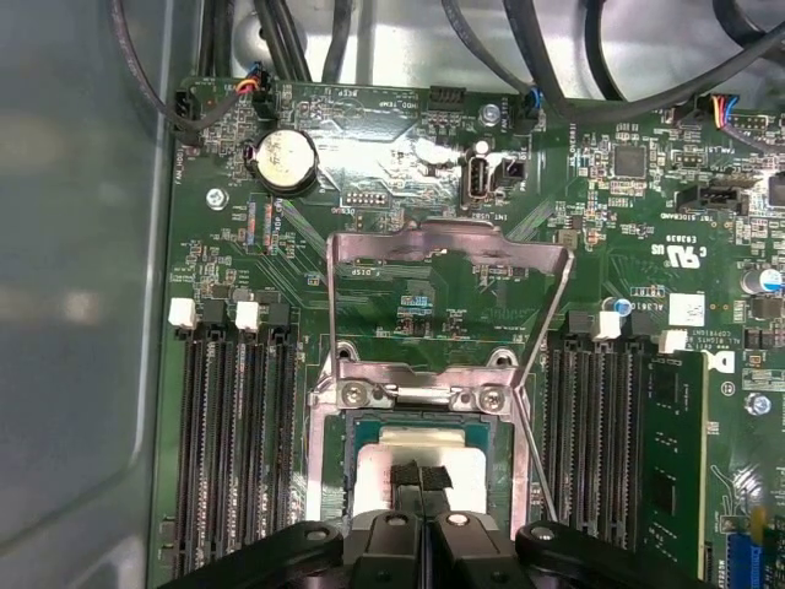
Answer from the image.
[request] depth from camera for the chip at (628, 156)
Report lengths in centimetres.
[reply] About 17.8 centimeters
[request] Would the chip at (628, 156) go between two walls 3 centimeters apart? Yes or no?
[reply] Yes
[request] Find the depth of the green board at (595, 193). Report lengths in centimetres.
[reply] About 17.7 centimeters
